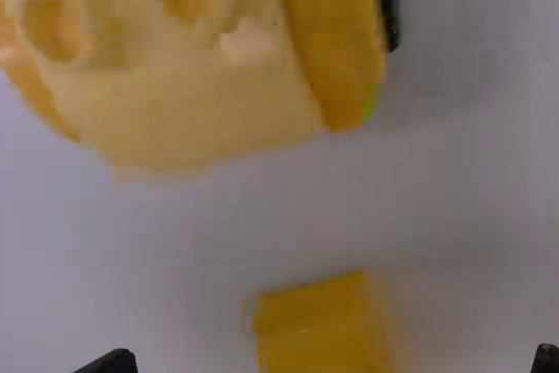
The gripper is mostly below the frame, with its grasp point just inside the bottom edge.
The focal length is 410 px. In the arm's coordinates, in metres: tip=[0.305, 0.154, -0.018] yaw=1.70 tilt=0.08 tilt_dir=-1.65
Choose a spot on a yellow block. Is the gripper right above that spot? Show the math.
Yellow block: at (325, 353)
Going straight down, the gripper lands at: (333, 370)
Offset right in the picture ≈ -0.002 m
Offset up in the picture ≈ 0.002 m
Picture right, in the arm's axes = (cos(yaw), sin(yaw)) = (cos(1.70), sin(1.70)) = (-0.129, 0.992)
Picture up, in the arm's axes = (-sin(yaw), cos(yaw)) = (-0.992, -0.129)
Move = offset right × picture right + offset up × picture up = -0.002 × (-0.129, 0.992) + 0.002 × (-0.992, -0.129) = (-0.002, -0.002) m
Target = tip + move = (0.305, 0.154) + (-0.002, -0.002) = (0.303, 0.152) m
Length of the move = √((-0.002)² + (-0.002)²) = 0.003 m
Lined up (within 0.02 m)? 0.003 < 0.02, so yes
